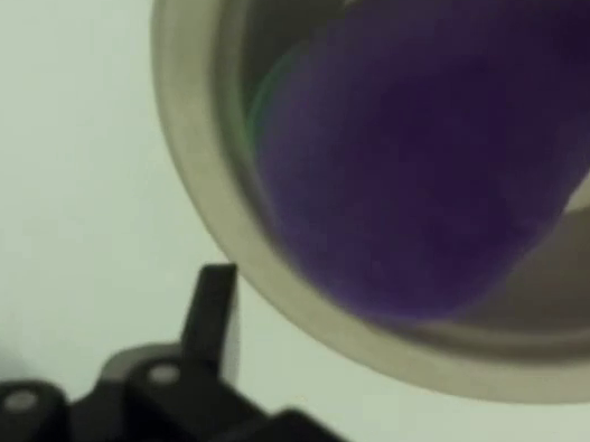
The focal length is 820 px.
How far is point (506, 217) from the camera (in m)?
0.148
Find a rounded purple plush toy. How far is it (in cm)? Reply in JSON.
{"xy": [432, 123], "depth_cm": 14.5}
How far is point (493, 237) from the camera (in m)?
0.149
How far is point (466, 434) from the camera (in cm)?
25.8
